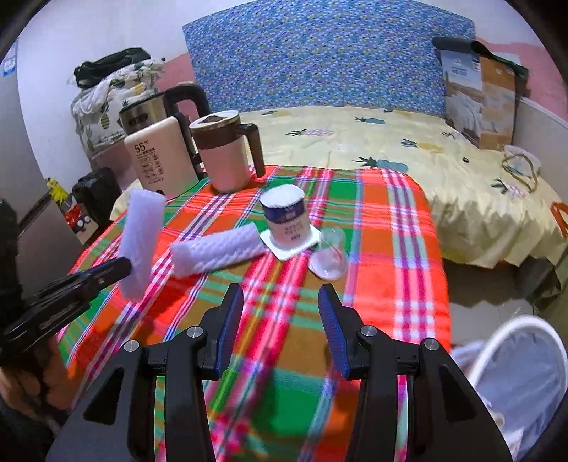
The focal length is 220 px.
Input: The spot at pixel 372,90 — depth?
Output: approximately 1009 millimetres
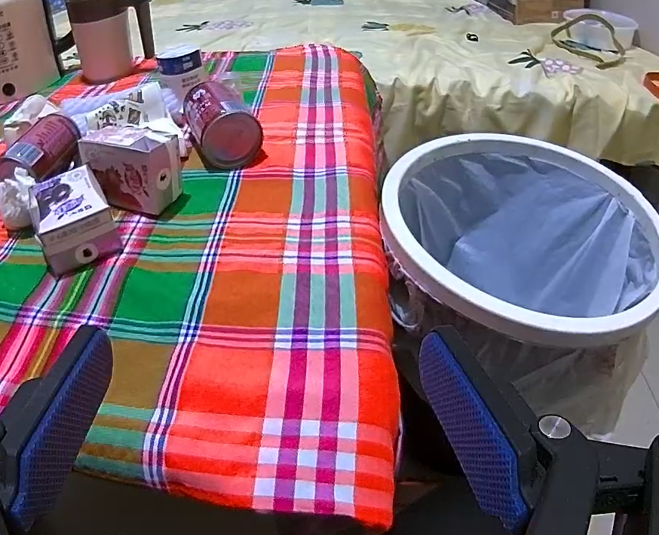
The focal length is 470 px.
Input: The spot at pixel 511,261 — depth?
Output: approximately 441 millimetres
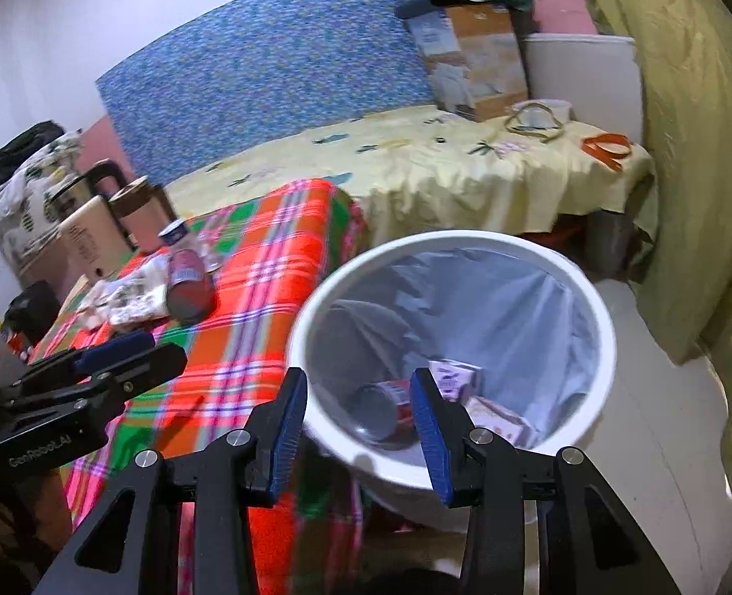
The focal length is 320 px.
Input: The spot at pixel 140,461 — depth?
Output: approximately 59 millimetres
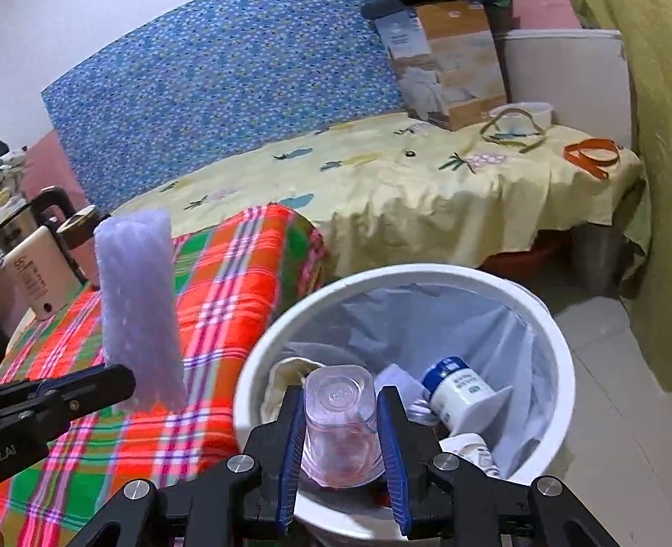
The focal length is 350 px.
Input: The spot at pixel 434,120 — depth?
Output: approximately 1250 millimetres
